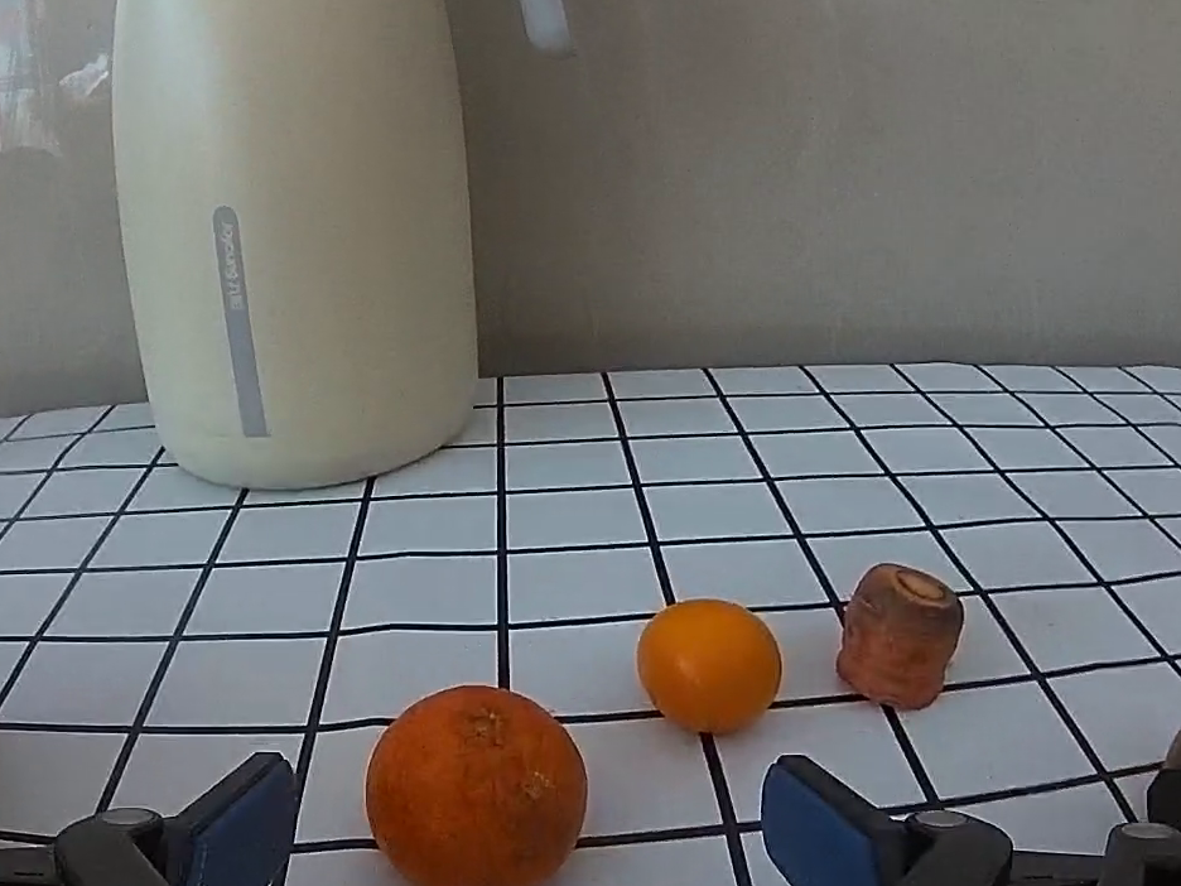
Width across the smaller orange at (709, 665), please. No need to be exact.
=> Maybe 3 cm.
Kindly provide the distance between the cream thermos jug at (282, 62) and the smaller orange at (709, 665). No need to be exact.
=> approx 22 cm
